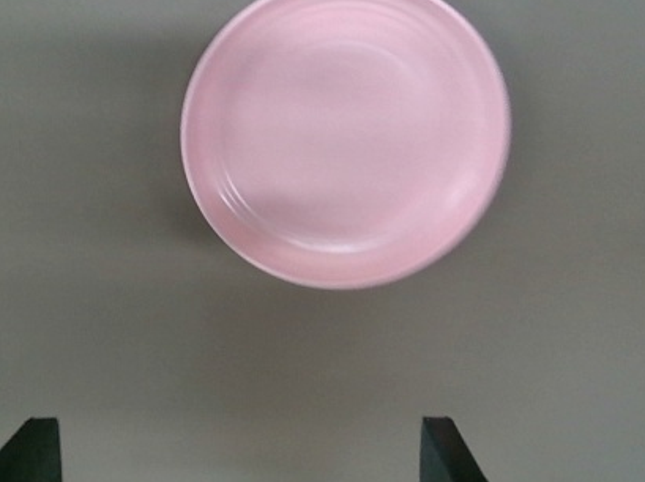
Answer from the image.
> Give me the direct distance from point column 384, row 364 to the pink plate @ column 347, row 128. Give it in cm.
18.8 centimeters
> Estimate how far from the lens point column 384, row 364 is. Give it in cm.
47.2 centimeters
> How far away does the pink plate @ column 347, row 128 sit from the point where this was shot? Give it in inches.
15.3 inches
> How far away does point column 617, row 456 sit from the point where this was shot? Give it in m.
0.531 meters
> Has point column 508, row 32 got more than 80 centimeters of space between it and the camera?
no
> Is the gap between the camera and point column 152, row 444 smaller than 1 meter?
yes
